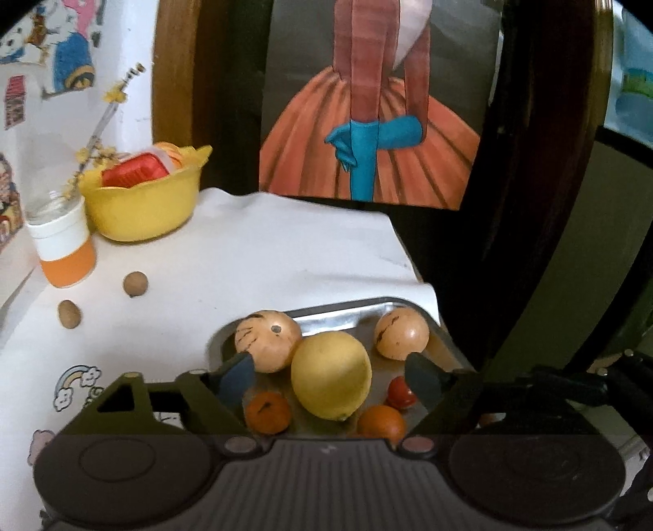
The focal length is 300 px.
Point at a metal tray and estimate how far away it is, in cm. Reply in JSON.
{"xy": [357, 317], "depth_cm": 28.9}
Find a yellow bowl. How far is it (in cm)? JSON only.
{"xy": [150, 209], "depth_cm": 32.2}
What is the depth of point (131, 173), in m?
0.315
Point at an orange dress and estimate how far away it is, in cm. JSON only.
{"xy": [429, 174], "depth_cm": 77.7}
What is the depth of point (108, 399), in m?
0.071
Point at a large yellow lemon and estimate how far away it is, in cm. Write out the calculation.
Position in the image: (332, 367)
Opposite edges: (331, 331), (331, 419)
Apparent size = 419 − 331 = 88 px
Actual size ≈ 5.8 cm
Distance from the camera = focal length × actual size / apparent size = 300 × 5.8 / 88 = 19.8 cm
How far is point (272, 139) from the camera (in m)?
0.672
